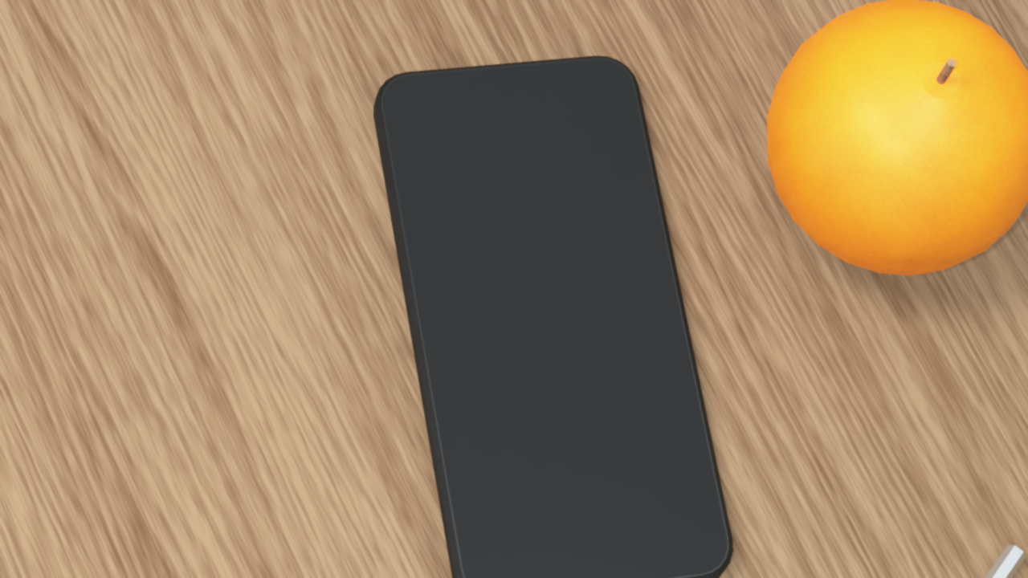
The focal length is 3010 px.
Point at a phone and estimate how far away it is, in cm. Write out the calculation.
Position in the image: (549, 324)
Opposite edges: (414, 350), (684, 304)
Size in pixels = sqrt((684 - 414)^2 + (350 - 304)^2) = 274 px
Actual size: about 7.6 cm
Depth = focal length * actual size / size in pixels = 3010 * 7.6 / 274 = 83.5 cm
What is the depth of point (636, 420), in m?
0.810
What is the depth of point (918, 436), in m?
0.830
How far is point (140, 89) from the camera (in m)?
0.835
